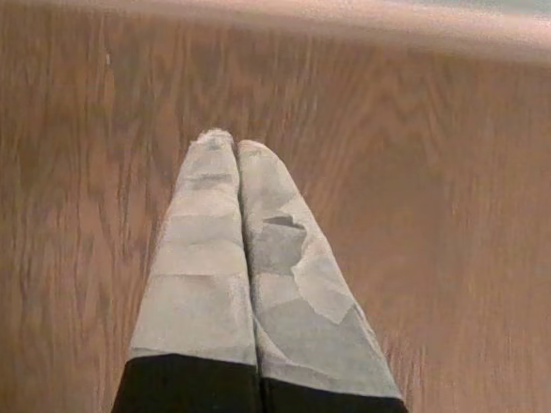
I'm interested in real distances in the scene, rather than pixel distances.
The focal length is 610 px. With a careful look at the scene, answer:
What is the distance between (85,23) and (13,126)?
0.406 feet

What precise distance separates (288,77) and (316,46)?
0.042 metres

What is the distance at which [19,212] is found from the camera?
56.1cm

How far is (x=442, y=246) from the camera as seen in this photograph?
646mm

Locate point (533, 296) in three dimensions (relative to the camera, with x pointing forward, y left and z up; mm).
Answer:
(667, -258, -91)

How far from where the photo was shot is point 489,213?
0.656m

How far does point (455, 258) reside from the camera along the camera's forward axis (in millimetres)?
649

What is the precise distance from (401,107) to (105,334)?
37.2 cm

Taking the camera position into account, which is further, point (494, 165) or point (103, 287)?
point (494, 165)

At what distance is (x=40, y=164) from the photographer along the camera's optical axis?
56.5cm

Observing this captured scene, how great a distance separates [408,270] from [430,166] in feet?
0.354

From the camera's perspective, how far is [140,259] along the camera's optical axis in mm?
586

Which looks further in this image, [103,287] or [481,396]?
[481,396]

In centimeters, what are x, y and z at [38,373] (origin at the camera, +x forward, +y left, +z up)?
(56.6, 23.1, -16.3)

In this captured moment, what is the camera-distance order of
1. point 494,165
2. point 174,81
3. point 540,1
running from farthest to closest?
point 494,165
point 174,81
point 540,1

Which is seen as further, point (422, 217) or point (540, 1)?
point (422, 217)

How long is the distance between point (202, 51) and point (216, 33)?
0.022 metres

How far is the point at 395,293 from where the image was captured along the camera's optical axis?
0.637 metres

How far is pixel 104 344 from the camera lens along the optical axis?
0.579m

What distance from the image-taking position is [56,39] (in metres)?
0.566

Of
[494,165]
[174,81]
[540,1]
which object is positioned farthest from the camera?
[494,165]

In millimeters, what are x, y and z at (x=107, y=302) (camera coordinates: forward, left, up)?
(579, 165, -94)

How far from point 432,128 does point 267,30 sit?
0.638ft
